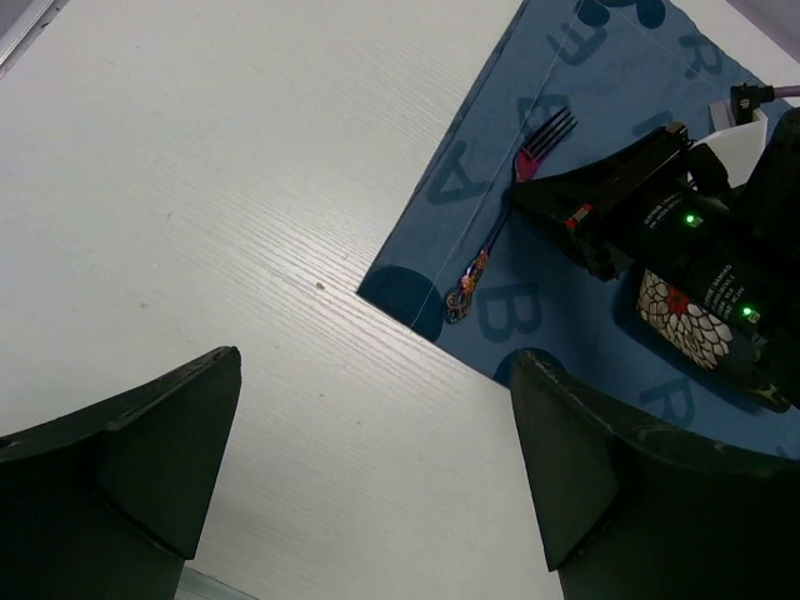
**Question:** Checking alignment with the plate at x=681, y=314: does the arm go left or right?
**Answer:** It's right for the plate at x=681, y=314.

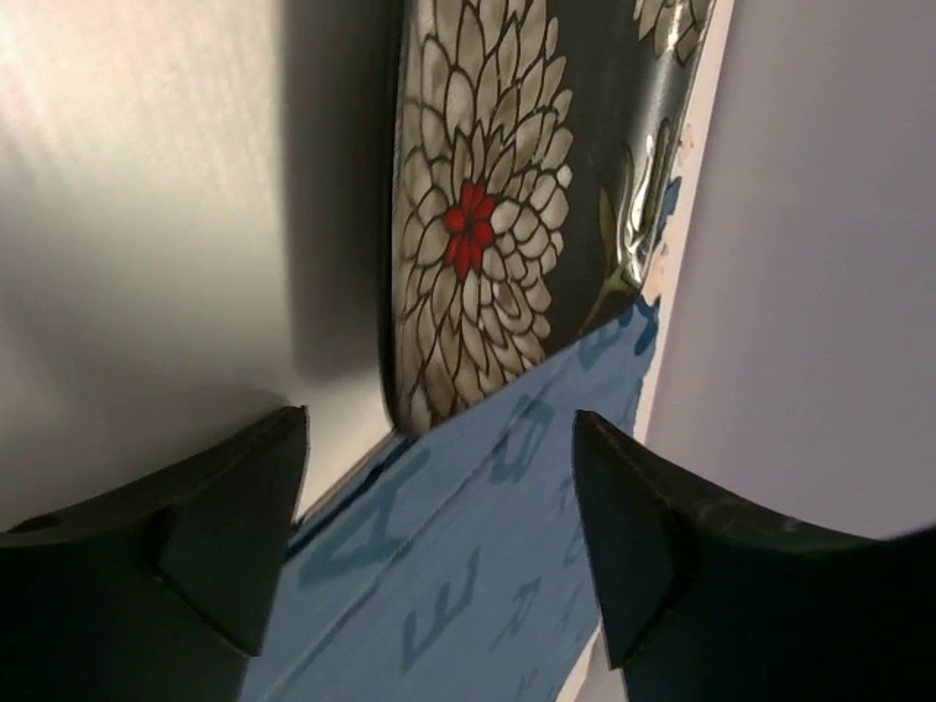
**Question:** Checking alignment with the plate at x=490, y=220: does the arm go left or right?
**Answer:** It's right for the plate at x=490, y=220.

